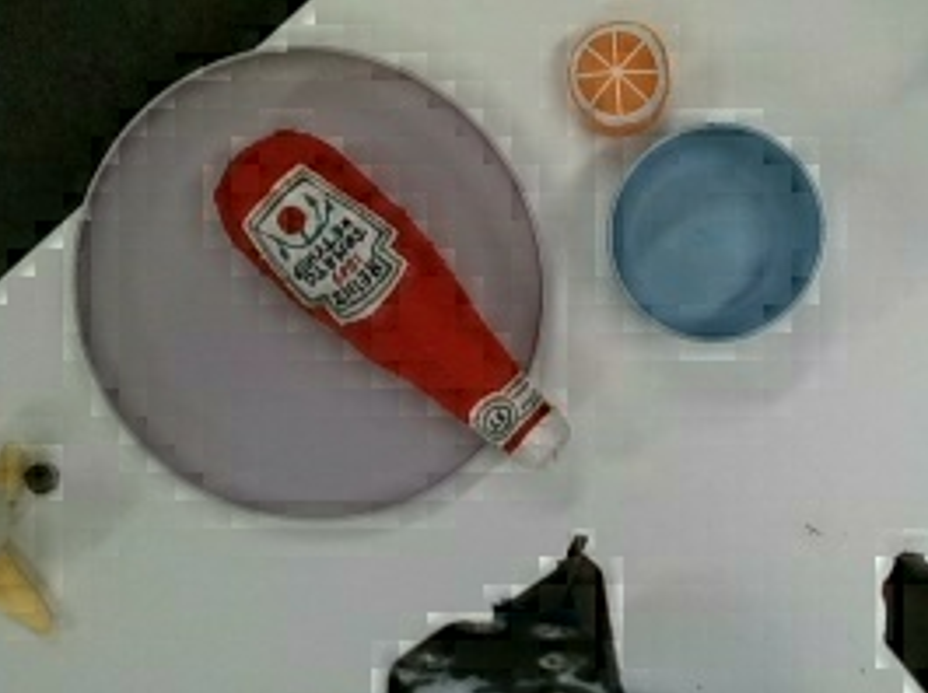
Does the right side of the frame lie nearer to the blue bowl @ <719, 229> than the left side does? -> yes
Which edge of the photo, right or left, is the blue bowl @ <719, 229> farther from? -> left
